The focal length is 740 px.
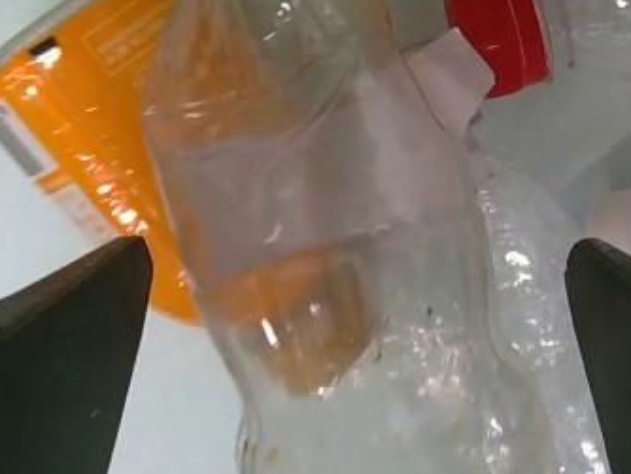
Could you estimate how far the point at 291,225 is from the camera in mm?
135

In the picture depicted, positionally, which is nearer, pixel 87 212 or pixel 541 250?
pixel 87 212

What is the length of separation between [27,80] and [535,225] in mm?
147

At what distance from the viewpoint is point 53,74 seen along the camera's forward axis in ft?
0.525

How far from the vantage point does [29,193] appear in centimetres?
23.8

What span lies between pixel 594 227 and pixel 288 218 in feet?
0.392

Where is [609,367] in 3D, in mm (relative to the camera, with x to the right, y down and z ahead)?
(49, 22, 122)

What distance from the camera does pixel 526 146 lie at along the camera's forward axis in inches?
8.49

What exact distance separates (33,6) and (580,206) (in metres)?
0.175

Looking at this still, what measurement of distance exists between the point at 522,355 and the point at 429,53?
11.1 cm

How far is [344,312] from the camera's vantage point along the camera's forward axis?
0.442 ft

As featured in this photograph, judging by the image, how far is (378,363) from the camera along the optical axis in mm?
136

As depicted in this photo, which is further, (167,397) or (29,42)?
(167,397)

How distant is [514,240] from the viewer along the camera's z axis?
225 millimetres

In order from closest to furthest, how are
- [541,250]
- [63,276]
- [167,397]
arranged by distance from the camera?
[63,276], [541,250], [167,397]

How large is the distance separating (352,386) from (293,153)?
44 mm

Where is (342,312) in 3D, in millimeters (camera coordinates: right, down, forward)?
(5, 13, 135)

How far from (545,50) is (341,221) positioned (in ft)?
0.244

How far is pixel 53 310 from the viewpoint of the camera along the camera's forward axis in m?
0.107

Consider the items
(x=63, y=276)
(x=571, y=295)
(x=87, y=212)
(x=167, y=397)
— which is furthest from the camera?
(x=167, y=397)

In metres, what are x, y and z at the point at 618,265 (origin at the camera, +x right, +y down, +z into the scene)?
(0.050, 0.005, 0.120)

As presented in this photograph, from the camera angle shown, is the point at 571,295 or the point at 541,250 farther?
the point at 541,250

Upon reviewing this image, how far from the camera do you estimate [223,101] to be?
13.9cm
